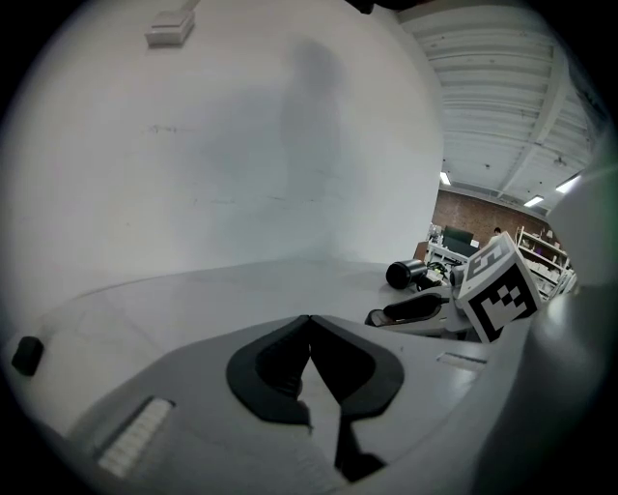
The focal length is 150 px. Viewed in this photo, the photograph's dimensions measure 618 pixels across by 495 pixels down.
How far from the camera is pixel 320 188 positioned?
0.408 metres

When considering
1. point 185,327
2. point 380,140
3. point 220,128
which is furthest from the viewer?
point 380,140

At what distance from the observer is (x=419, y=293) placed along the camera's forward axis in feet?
0.637

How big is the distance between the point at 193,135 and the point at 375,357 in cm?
40.3

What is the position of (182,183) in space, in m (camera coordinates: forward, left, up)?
(0.227, 0.252, 0.126)

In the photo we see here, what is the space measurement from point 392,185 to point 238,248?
70.2 centimetres

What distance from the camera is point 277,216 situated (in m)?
0.369

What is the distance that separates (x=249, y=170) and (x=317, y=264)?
30.9 cm

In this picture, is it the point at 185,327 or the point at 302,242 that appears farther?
the point at 302,242

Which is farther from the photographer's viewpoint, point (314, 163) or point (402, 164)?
point (402, 164)

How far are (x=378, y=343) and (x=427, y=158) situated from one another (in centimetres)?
127.3

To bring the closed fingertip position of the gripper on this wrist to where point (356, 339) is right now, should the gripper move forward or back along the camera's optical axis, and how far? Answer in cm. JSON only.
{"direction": "back", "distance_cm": 4.2}

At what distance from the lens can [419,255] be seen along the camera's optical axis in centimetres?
121.6

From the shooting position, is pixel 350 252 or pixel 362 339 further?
pixel 350 252

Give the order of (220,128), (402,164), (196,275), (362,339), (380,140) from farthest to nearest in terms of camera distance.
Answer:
(402,164) → (380,140) → (196,275) → (220,128) → (362,339)

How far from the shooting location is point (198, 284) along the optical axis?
25.7 cm

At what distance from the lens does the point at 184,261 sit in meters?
0.276

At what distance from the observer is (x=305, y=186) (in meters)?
0.381

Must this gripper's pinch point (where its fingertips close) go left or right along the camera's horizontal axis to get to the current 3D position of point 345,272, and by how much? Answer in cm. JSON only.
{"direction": "right", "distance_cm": 9.9}

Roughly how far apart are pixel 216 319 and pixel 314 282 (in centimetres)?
21.6

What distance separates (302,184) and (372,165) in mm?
322

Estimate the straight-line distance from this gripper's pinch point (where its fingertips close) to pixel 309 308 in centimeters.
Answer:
15.8

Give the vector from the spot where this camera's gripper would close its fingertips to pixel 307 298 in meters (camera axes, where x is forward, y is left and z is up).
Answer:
(0.172, 0.008, -0.053)

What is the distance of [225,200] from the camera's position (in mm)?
288

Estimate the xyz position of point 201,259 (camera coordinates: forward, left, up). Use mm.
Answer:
(297, 250, -33)

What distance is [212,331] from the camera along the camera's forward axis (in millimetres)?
174

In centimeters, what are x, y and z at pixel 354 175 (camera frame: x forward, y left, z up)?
(46.3, -16.4, 24.4)
